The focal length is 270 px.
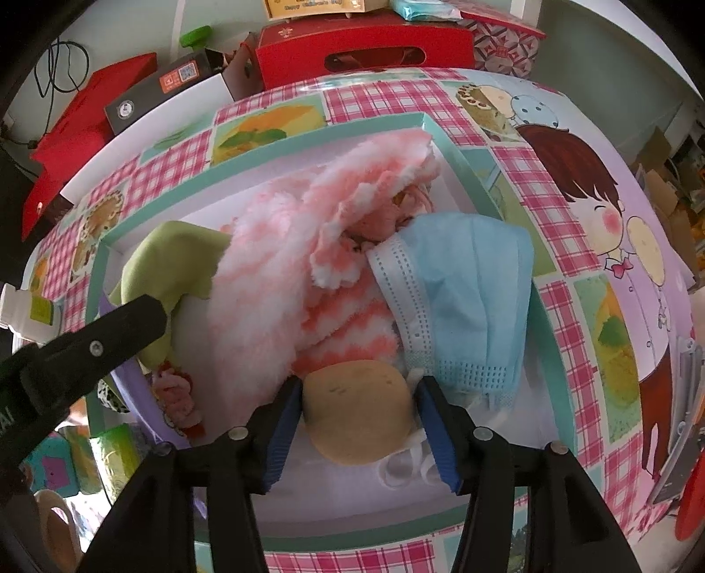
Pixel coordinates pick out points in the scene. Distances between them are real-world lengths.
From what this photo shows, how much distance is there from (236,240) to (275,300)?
44mm

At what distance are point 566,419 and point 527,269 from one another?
0.075 meters

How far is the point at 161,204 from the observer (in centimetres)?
16.0

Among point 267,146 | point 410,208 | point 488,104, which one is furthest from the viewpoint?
point 488,104

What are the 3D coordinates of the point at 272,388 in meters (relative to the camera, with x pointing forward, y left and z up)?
(0.101, 0.034, -0.031)

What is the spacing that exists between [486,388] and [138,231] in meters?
0.271

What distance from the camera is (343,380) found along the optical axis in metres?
0.107

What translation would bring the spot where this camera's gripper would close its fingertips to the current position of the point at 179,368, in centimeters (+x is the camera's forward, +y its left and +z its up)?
(1.1, 11.2, 0.1)

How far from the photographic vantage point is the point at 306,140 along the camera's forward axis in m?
0.155

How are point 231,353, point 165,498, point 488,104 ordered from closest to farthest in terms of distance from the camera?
point 165,498
point 231,353
point 488,104

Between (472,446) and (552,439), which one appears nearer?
(472,446)

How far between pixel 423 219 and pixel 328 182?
1.67 inches

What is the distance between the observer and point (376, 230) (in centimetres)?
12.3

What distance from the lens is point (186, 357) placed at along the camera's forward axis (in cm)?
14.4

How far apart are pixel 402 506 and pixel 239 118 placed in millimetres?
349

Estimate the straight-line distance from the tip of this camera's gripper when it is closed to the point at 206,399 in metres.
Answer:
0.091

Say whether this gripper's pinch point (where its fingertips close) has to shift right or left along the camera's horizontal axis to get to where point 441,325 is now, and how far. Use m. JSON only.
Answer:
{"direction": "right", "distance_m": 0.034}

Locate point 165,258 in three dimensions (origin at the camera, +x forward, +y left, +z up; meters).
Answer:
(0.118, 0.104, 0.028)

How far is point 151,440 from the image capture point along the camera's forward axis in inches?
3.61

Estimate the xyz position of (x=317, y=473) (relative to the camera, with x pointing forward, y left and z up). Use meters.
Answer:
(0.121, 0.020, -0.084)

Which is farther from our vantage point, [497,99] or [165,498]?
[497,99]

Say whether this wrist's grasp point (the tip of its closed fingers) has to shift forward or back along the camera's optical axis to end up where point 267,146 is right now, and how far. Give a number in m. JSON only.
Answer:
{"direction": "forward", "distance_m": 0.023}

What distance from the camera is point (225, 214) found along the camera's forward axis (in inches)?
6.79

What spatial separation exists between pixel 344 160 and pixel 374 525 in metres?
0.170

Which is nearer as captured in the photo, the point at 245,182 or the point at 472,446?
the point at 472,446

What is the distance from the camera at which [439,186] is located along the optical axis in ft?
0.519

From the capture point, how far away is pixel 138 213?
15.6cm
